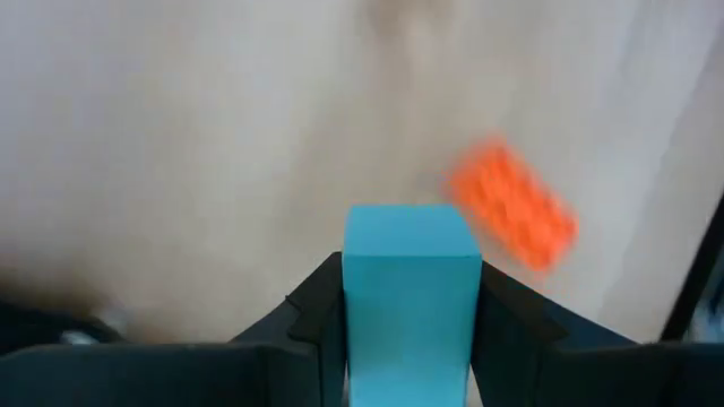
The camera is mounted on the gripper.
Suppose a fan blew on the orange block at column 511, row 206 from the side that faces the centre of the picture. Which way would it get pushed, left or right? Right
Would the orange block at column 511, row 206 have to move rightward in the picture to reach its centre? No
